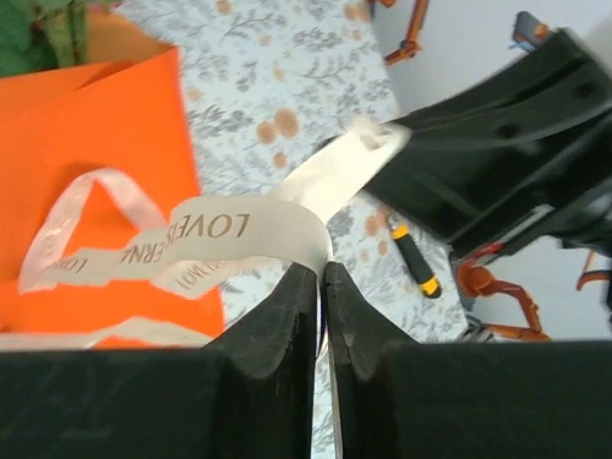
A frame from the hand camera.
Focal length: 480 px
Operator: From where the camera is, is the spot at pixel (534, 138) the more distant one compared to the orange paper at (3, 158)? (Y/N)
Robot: N.
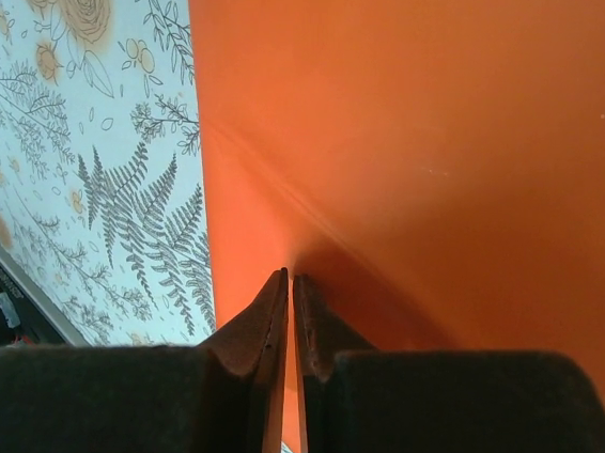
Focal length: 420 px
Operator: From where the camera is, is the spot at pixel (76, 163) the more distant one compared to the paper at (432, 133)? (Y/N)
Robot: Y.
